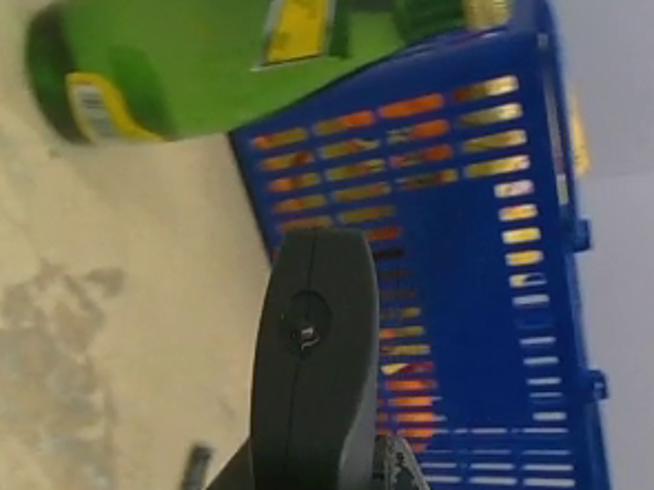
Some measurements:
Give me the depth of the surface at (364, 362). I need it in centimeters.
9.6 centimeters
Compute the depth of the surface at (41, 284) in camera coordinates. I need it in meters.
0.335 meters
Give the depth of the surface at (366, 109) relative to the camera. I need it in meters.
0.523 meters
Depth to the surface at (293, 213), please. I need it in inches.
22.6 inches
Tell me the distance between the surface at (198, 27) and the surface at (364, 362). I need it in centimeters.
25.5 centimeters
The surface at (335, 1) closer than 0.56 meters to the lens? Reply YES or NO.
YES
